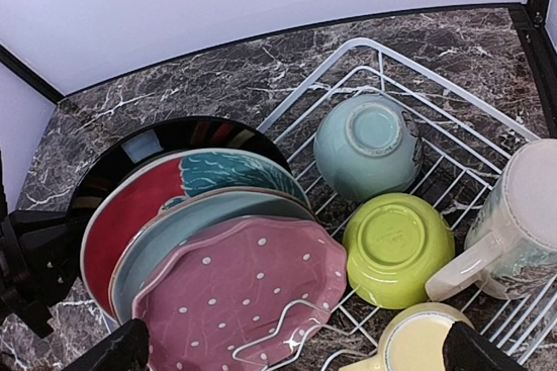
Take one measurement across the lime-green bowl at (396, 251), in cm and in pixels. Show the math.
Actual size ≈ 10.3 cm
Edge pixels: (364, 299), (425, 201)
Size in the image = √((425 − 364)² + (299 − 201)²) = 115 px
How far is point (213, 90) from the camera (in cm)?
56.4
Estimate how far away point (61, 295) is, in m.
0.22
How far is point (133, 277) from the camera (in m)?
0.22
